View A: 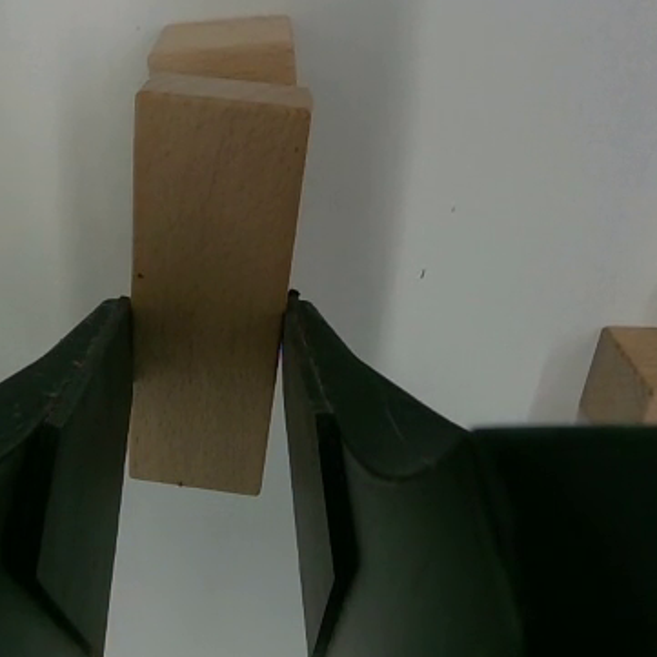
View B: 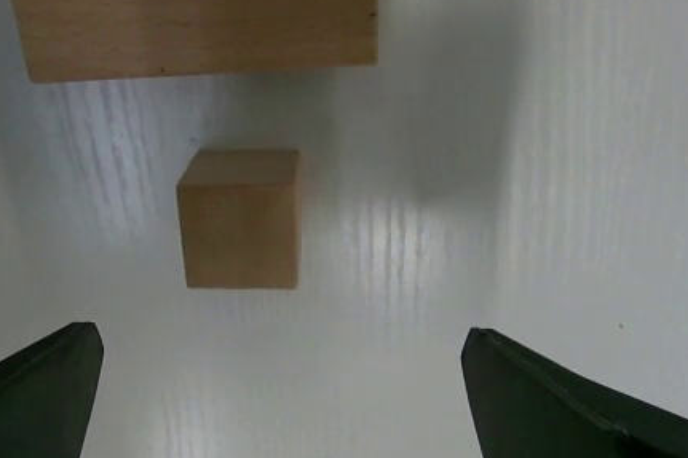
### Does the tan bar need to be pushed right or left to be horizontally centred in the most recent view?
right

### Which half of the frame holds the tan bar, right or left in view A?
left

